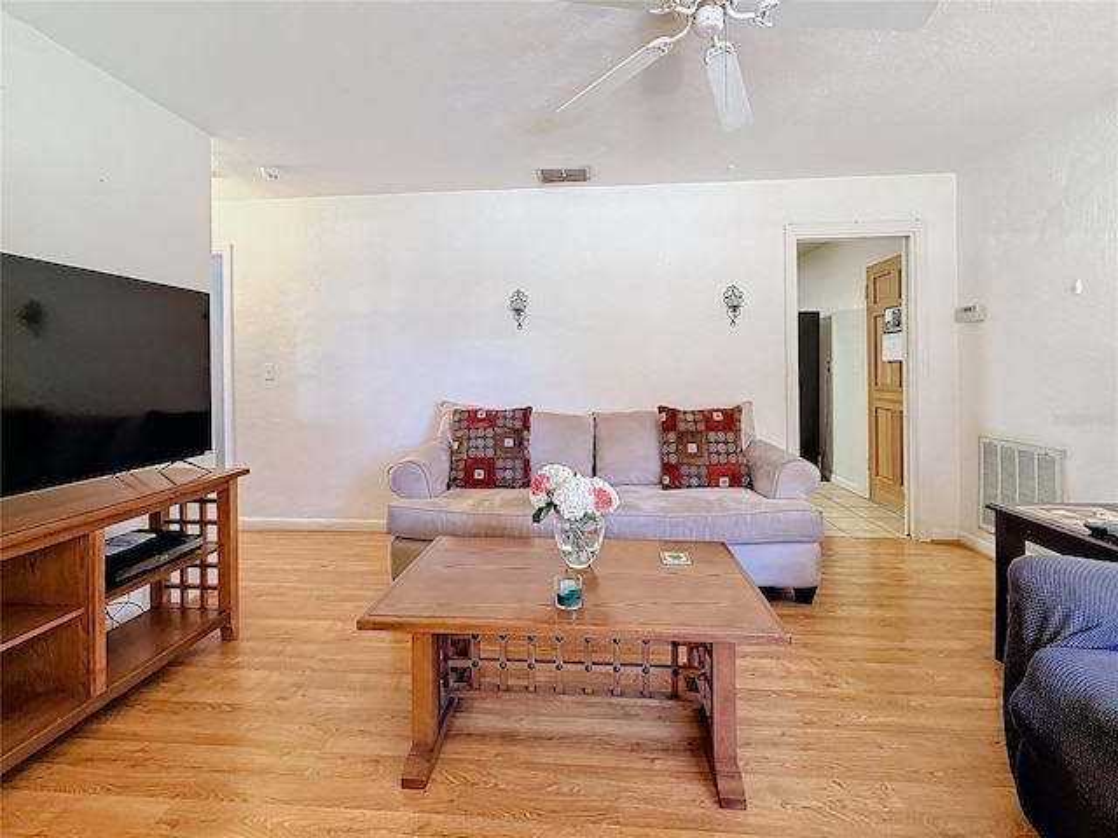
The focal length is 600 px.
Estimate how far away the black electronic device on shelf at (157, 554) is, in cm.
211.5
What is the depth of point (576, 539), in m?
1.77
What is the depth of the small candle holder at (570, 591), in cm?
156.8
